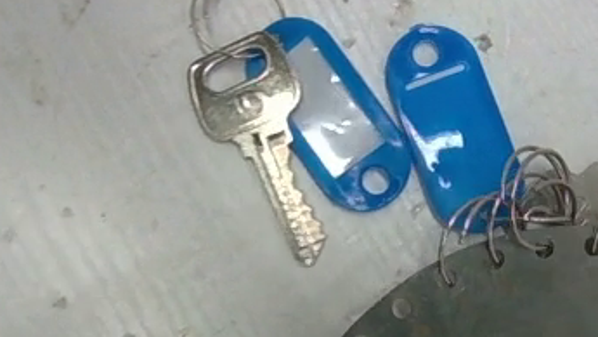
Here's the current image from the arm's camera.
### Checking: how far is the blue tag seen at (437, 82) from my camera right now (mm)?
173 millimetres.

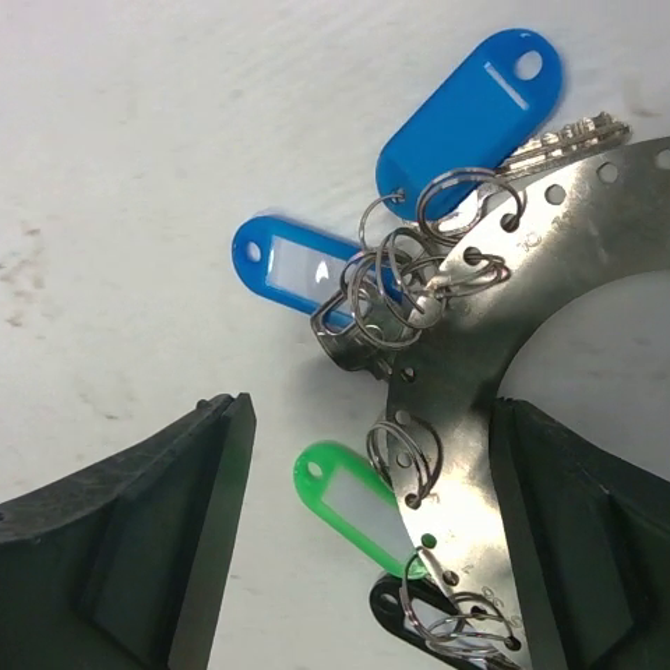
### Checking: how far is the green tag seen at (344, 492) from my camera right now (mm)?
169 millimetres.

